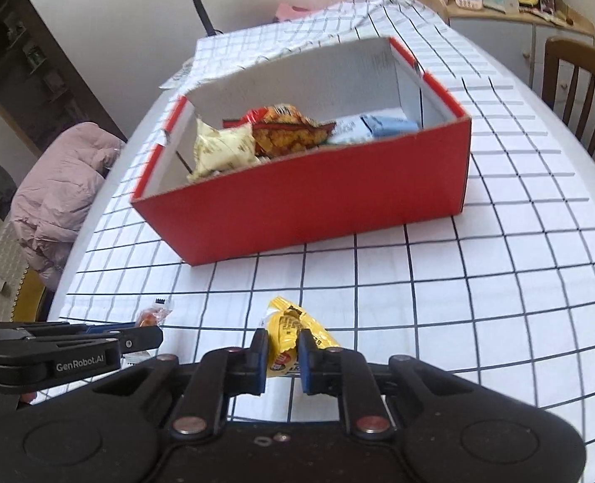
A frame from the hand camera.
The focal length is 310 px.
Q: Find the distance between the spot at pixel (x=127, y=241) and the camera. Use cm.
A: 38.8 cm
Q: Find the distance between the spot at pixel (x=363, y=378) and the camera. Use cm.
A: 7.6 cm
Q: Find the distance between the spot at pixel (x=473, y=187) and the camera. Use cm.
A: 28.1 cm
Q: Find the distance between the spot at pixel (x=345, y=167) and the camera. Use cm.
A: 21.4 cm
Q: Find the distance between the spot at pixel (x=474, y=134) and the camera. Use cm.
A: 32.4 cm
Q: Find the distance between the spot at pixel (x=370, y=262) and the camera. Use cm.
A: 26.6 cm
